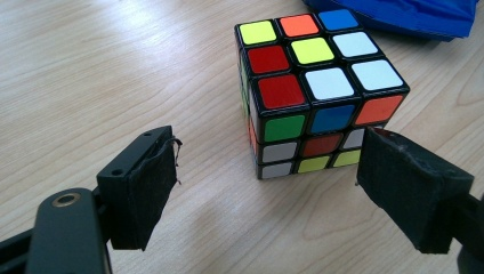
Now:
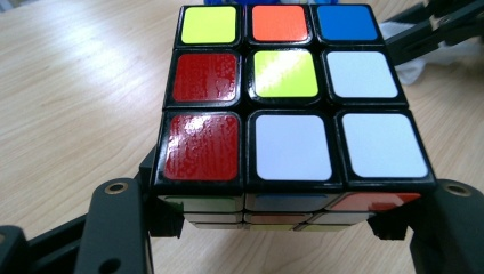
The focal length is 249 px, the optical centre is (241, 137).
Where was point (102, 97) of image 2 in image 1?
[142, 39]
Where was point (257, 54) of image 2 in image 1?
moved
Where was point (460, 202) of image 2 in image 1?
on the gripper
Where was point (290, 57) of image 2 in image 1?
moved
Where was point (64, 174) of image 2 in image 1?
[100, 110]
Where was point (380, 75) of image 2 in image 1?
moved
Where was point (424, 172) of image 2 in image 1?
moved
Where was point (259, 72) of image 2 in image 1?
moved
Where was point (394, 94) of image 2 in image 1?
moved
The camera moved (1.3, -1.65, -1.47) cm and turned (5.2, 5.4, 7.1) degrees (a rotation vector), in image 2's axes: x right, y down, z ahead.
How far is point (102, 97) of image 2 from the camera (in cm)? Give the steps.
In image 1: (142, 39)
Lens distortion: small
Without the rotation = (142, 39) rotated by (-5.2, -5.4, -7.1) degrees = (107, 75)
Parallax in y = 75 - 97 = -22 px
Pixels from centre = 75 - 137 = -62 px
Depth = (focal length * move down - pixels from centre * move ahead) / parallax = (249 * (-1.65) - (-62) * (-1.47)) / (-22) = (-410.85 - 91.14) / (-22) = -501.99 / (-22) = 22.8 cm
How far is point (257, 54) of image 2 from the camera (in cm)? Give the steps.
In image 1: it moved, so can't triangulate
Estimated depth ≈ 7.8 cm
